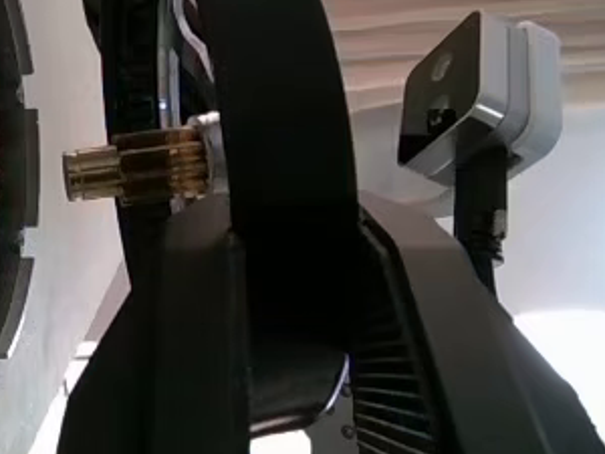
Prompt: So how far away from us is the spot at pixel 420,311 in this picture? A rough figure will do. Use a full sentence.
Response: The distance between the lens and the spot at pixel 420,311 is 7 cm.

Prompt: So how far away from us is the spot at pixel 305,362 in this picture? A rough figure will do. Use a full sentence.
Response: The distance between the lens and the spot at pixel 305,362 is 9 cm.

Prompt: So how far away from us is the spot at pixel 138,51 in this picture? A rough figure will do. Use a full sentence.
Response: The distance between the lens and the spot at pixel 138,51 is 17 cm.

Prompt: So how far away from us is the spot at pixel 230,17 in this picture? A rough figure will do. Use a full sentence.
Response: The distance between the lens and the spot at pixel 230,17 is 8 cm.

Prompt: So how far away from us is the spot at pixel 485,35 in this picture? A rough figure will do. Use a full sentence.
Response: The distance between the lens and the spot at pixel 485,35 is 23 cm.

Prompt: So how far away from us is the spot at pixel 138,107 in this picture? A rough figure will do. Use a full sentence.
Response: The distance between the lens and the spot at pixel 138,107 is 18 cm.

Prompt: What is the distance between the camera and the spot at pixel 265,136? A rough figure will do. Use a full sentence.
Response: The camera sees the spot at pixel 265,136 at a depth of 8 cm.

